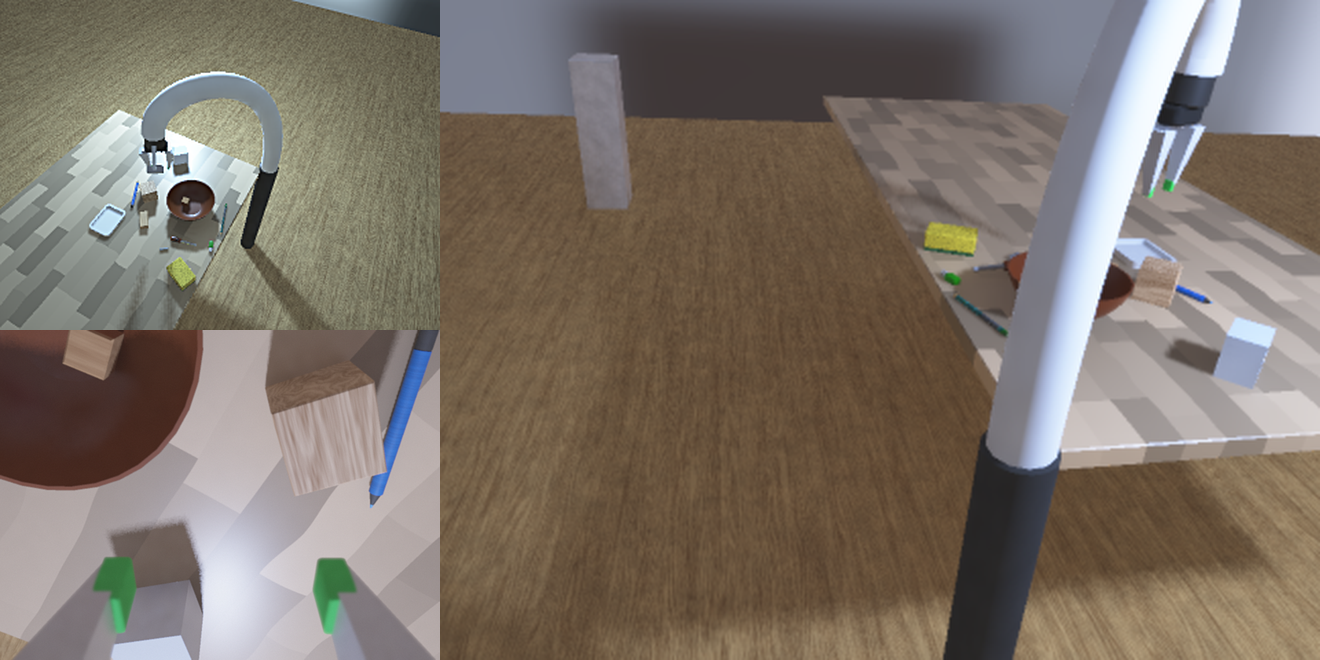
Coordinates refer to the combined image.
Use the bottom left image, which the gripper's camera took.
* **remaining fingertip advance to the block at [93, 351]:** 160 mm
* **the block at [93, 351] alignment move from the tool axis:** 81 mm to the left; 35 mm up
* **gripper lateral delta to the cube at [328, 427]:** 61 mm to the right
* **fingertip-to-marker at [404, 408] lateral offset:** 125 mm to the right
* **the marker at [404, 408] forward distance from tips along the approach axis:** 174 mm
